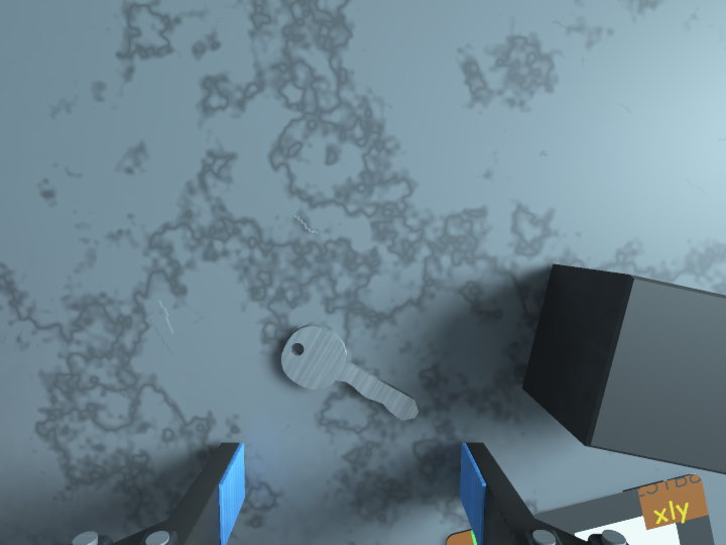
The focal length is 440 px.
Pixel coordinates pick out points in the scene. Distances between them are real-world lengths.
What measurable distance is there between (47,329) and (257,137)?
0.290ft

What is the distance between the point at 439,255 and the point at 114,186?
10.2 centimetres

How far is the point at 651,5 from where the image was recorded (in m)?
0.13

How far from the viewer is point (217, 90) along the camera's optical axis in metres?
0.13

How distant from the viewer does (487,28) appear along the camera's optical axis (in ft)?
0.44

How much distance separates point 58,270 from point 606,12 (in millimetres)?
184

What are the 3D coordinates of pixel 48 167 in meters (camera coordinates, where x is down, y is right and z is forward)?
(-0.032, -0.095, 0.135)

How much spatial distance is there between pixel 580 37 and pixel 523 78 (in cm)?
2.1

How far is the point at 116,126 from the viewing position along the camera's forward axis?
0.440 feet

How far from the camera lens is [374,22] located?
13.3 centimetres

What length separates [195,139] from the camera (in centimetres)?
13.5

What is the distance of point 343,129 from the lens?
135 mm

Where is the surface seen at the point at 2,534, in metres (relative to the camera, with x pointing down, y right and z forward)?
(0.085, -0.117, 0.144)

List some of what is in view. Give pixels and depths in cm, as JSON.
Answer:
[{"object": "cube", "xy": [633, 365], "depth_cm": 10.1}, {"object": "key", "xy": [334, 365], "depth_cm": 13.7}]

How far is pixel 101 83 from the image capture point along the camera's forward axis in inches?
5.23
